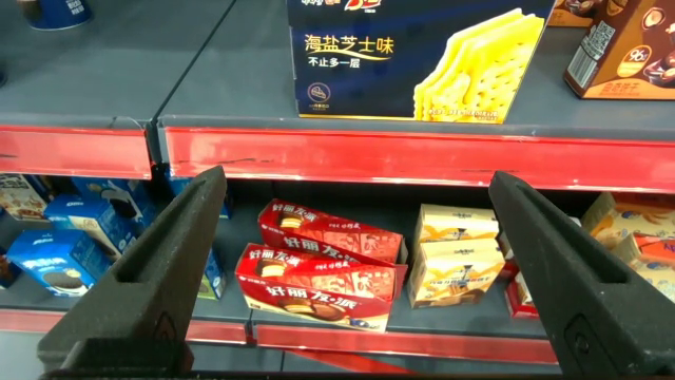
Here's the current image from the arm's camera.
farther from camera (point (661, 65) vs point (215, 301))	point (215, 301)
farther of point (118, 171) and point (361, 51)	point (118, 171)
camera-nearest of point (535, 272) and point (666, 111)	point (535, 272)
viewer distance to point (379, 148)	27.0 cm
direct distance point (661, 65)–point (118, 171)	44.3 cm
